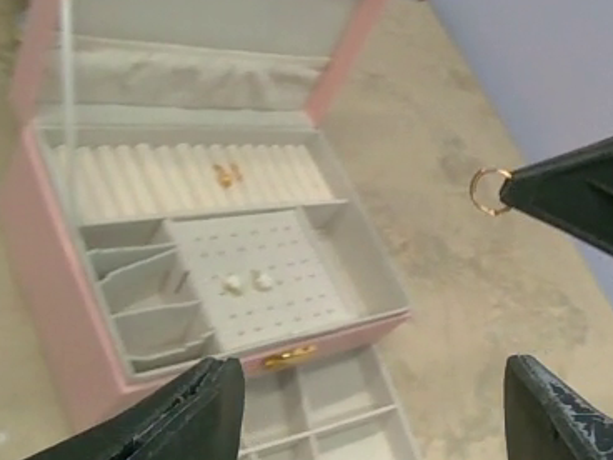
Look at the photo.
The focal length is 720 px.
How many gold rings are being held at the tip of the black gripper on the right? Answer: One
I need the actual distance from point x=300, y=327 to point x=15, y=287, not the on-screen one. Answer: 0.176 metres
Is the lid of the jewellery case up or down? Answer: The lid is up, so the case is open.
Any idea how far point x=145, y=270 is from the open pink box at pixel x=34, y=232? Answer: 0.067 metres
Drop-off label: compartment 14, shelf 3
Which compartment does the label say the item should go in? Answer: Compartment 14
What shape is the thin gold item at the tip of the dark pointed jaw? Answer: It is a round hoop.
